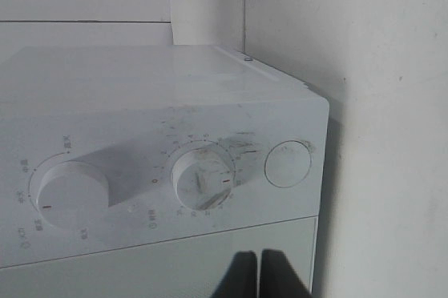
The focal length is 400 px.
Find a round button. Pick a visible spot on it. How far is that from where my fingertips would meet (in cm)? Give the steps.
Where the fingertips would meet: pixel (256, 280), depth ≈ 12.0 cm
Round button: pixel (287, 164), depth ≈ 28.0 cm
Forward = object depth - fingertip depth = 28.0 - 12.0 = 16.0 cm
Right of the fingertips ≈ 2.2 cm
Down from the fingertips ≈ -4.0 cm
Distance = √(forward² + right² + down²) = √(16.0² + 2.2² + (-4.0)²) = 16.6 cm
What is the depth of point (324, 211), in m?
0.335
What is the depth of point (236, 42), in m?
0.510
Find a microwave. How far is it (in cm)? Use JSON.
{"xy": [160, 80], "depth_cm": 30.6}
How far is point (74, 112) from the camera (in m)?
0.224
